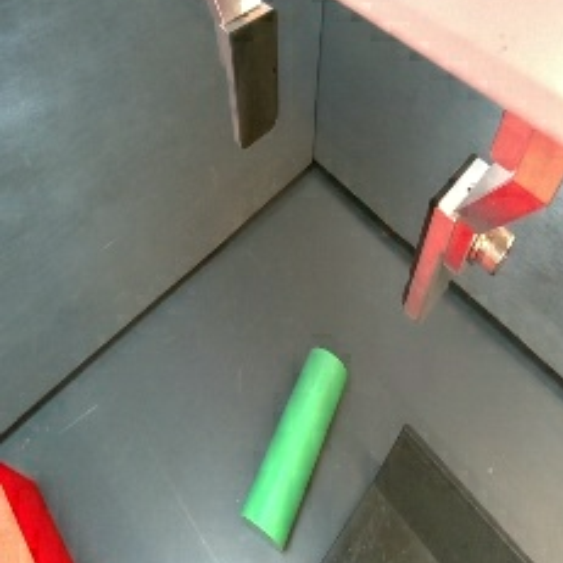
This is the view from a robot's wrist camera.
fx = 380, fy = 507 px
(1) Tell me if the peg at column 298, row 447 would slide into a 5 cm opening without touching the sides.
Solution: yes
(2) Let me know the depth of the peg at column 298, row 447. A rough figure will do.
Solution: ~25 cm
